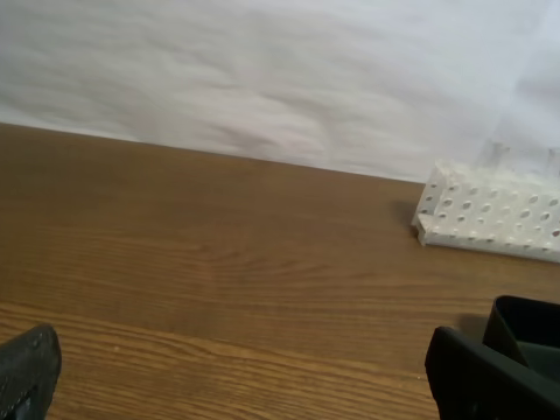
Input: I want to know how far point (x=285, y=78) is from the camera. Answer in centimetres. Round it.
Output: ~56 centimetres
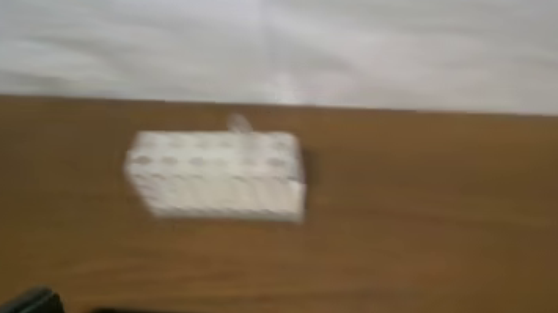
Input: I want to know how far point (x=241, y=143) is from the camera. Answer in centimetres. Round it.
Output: ~54 centimetres
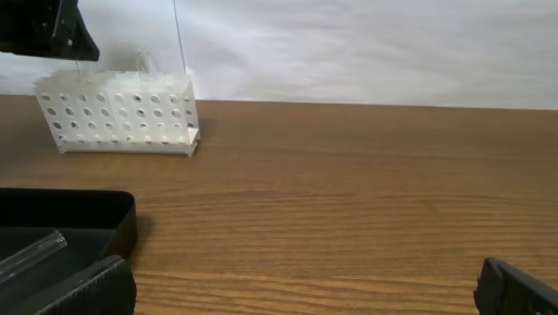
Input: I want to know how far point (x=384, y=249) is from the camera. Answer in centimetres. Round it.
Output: ~33 centimetres
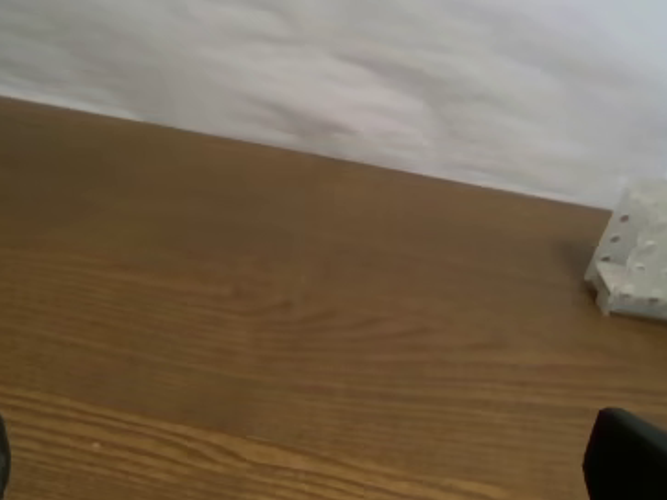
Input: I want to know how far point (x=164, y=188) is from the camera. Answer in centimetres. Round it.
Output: ~51 centimetres
